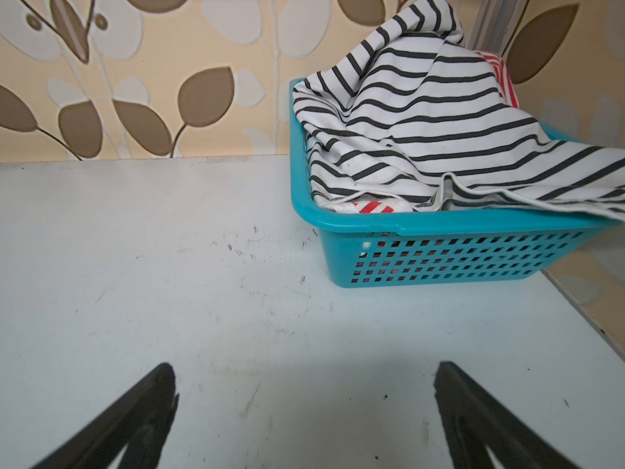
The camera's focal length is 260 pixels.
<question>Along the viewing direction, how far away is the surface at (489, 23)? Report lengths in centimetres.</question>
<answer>Somewhere near 38.2 centimetres.</answer>
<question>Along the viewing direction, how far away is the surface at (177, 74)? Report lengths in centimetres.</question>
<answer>Somewhere near 39.6 centimetres.</answer>
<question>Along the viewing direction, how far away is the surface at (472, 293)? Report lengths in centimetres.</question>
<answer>Somewhere near 25.2 centimetres.</answer>
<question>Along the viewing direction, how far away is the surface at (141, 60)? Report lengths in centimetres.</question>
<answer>Somewhere near 38.0 centimetres.</answer>
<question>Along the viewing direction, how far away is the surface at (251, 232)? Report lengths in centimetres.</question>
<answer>Somewhere near 30.7 centimetres.</answer>
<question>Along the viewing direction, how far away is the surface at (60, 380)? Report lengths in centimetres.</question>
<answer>Somewhere near 18.7 centimetres.</answer>
